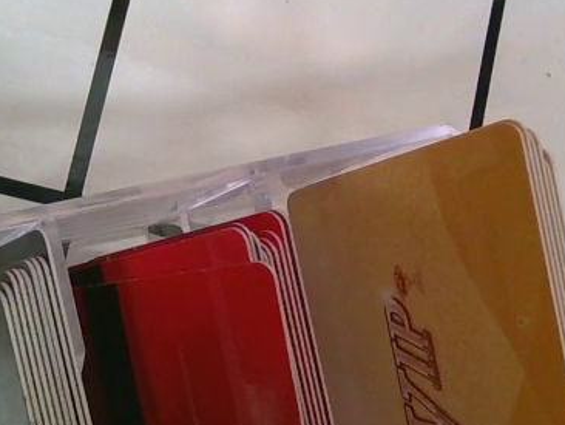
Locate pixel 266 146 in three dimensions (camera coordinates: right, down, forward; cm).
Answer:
(-0.4, -1.7, 15.8)

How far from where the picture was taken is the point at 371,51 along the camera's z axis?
0.168m

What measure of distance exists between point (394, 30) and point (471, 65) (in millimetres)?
25

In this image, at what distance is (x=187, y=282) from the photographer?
9.6 centimetres

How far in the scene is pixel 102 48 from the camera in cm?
15.1

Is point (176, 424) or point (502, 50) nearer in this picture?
point (176, 424)

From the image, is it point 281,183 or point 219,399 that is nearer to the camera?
point 219,399

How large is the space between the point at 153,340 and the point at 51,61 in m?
0.080

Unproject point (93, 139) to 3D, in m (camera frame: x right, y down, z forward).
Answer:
(-0.045, -0.017, 0.148)

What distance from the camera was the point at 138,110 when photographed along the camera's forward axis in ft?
0.496

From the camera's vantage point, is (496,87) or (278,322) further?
(496,87)

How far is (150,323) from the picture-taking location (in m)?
0.101

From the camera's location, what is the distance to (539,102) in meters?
0.180

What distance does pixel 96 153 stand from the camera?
148 millimetres

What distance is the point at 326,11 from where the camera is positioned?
16.6 cm

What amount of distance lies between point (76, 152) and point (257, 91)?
0.047 metres
